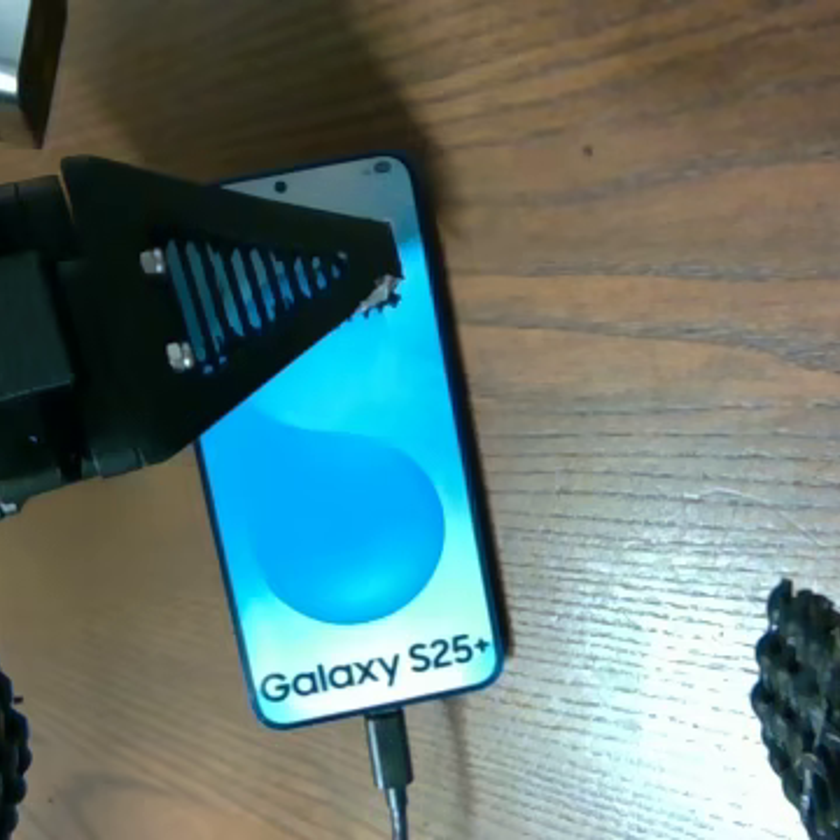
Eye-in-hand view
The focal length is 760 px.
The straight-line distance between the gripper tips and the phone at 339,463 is 130 millimeters.
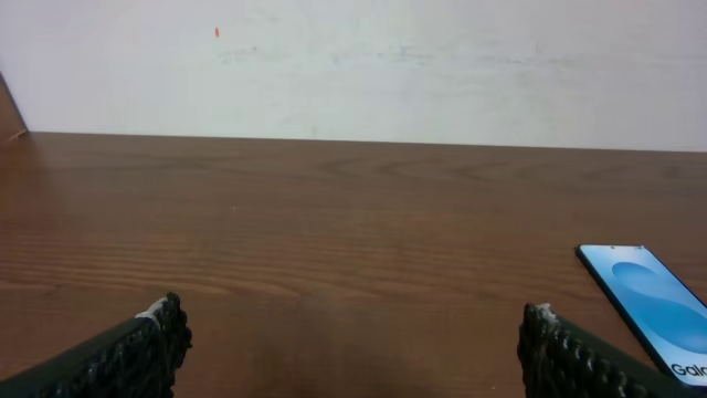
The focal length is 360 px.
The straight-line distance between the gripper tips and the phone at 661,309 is 345 millimeters.
